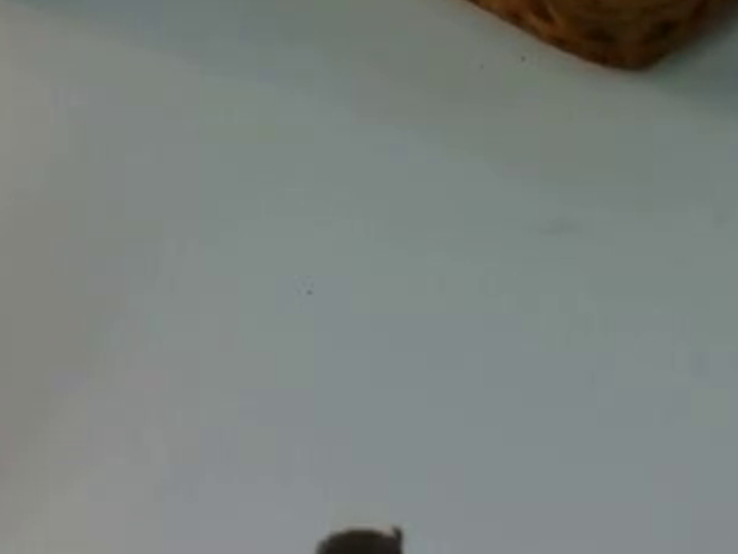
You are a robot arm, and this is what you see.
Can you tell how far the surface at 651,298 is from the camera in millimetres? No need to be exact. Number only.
483
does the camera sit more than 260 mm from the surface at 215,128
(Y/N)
Y
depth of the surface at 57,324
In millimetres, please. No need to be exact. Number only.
506
